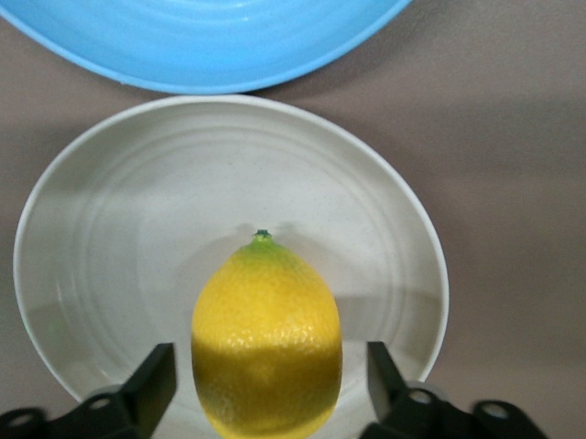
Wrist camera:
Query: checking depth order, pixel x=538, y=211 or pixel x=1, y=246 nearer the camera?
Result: pixel x=538, y=211
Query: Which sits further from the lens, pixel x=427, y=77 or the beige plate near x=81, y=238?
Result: the beige plate near x=81, y=238
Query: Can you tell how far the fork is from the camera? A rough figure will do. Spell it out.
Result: fork not visible
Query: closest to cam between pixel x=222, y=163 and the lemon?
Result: the lemon
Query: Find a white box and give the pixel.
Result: no white box in this image
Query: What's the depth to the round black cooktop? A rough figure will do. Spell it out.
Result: not in frame
